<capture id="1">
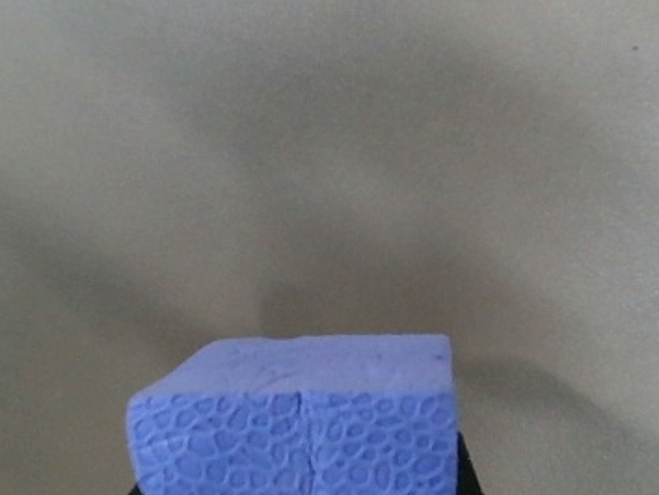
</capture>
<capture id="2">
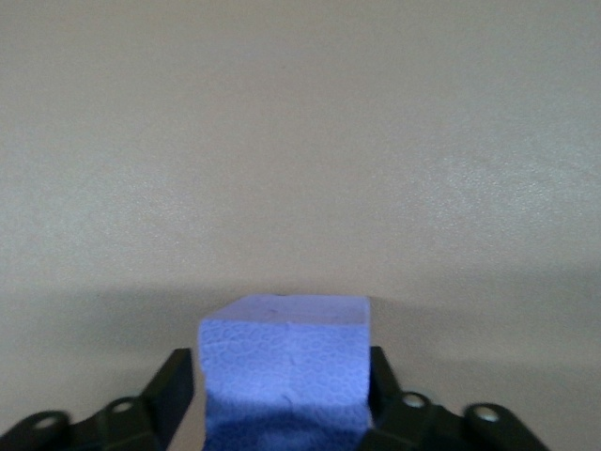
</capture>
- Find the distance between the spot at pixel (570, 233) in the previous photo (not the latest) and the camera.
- about 19.7 centimetres
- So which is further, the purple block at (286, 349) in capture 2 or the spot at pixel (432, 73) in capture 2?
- the spot at pixel (432, 73) in capture 2
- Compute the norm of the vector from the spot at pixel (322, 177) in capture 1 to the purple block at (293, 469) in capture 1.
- about 11.3 centimetres
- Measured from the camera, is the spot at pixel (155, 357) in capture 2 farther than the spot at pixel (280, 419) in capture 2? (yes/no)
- yes
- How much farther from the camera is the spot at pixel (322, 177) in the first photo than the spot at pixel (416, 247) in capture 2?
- 3.9 centimetres
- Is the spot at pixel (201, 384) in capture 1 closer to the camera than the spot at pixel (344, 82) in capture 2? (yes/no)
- yes
